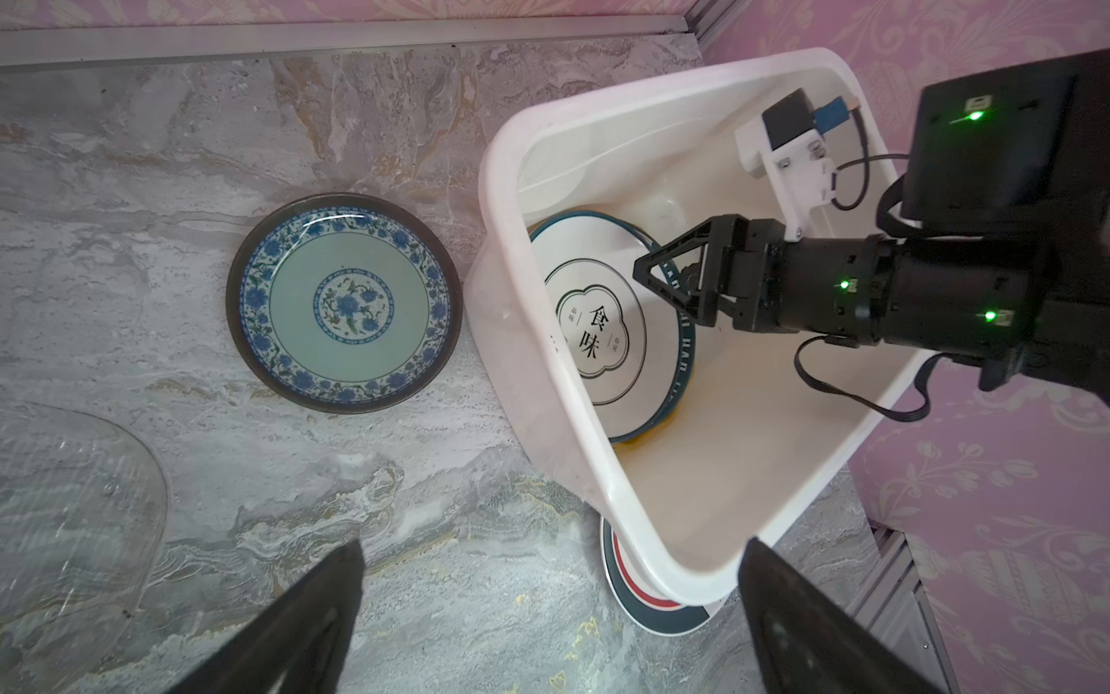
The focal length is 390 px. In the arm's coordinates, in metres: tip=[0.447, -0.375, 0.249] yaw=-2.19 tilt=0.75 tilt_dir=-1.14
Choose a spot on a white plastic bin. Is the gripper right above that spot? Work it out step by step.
White plastic bin: pixel (668, 490)
Where the gripper would land: (419, 460)
Offset right in the image ≈ 0.144 m
Offset up in the image ≈ -0.015 m
Image right, in the arm's axes = (cos(yaw), sin(yaw)) = (cos(-2.19), sin(-2.19)) = (-0.580, -0.814)
Image up, in the arm's axes = (-sin(yaw), cos(yaw)) = (0.814, -0.580)
Move = offset right * image right + offset up * image up = 0.144 * (-0.580, -0.814) + (-0.015) * (0.814, -0.580) = (-0.096, -0.109) m
Goal = tip + move = (0.447, -0.375) + (-0.096, -0.109) = (0.351, -0.484) m
Length of the move = sqrt((-0.096)^2 + (-0.109)^2) = 0.145 m
Lined up (within 0.02 m)? 0.145 >= 0.02, so no
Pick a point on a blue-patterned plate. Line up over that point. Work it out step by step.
Blue-patterned plate: pixel (344, 292)
Where the gripper would land: (419, 460)
Offset right in the image ≈ -0.060 m
Offset up in the image ≈ 0.117 m
Image right, in the arm's axes = (cos(yaw), sin(yaw)) = (cos(-2.19), sin(-2.19)) = (-0.580, -0.814)
Image up, in the arm's axes = (-sin(yaw), cos(yaw)) = (0.814, -0.580)
Move = offset right * image right + offset up * image up = -0.060 * (-0.580, -0.814) + 0.117 * (0.814, -0.580) = (0.130, -0.019) m
Goal = tip + move = (0.447, -0.375) + (0.130, -0.019) = (0.577, -0.394) m
Length of the move = sqrt(0.130^2 + (-0.019)^2) = 0.131 m
Lined up already (within 0.02 m)? 0.131 >= 0.02, so no
